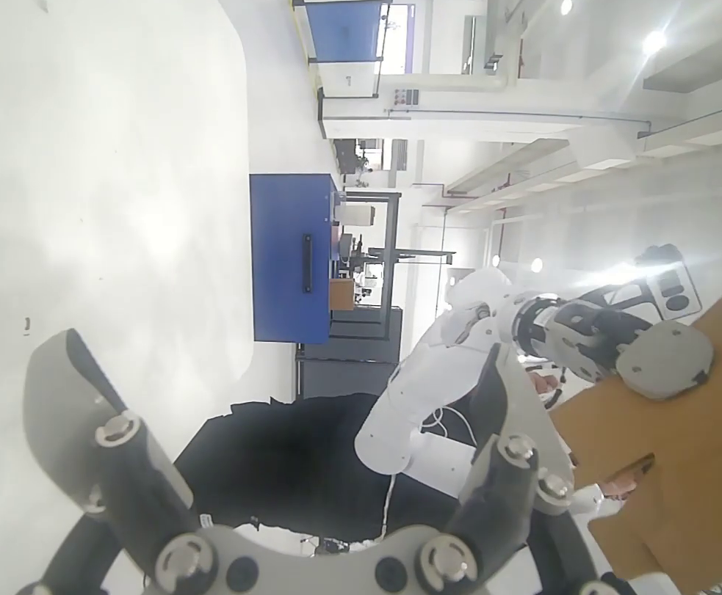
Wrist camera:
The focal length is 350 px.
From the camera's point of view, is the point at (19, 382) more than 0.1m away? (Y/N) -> Y
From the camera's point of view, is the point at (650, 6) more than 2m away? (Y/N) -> Y
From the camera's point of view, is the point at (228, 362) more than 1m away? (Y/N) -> N
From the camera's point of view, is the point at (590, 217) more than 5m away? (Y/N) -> Y
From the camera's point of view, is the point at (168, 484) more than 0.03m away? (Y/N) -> Y
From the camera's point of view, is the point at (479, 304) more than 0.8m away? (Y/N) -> N
